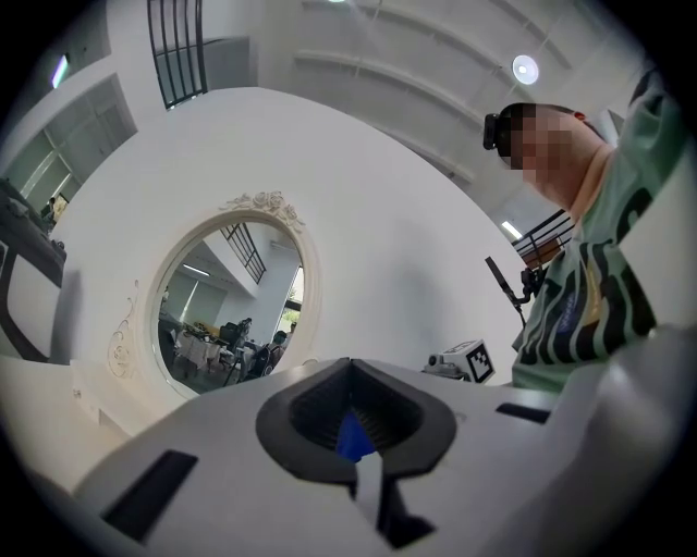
1. closer to camera: the spot at x=198, y=244 or the spot at x=211, y=166?
the spot at x=198, y=244
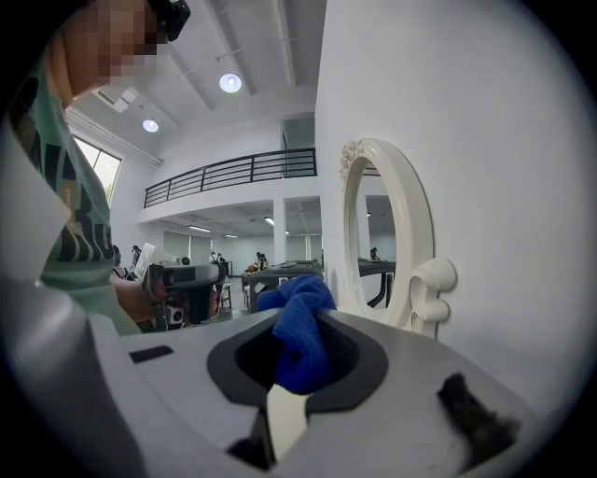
2. closer to camera: the spot at x=294, y=186 or the spot at x=186, y=296?
the spot at x=186, y=296
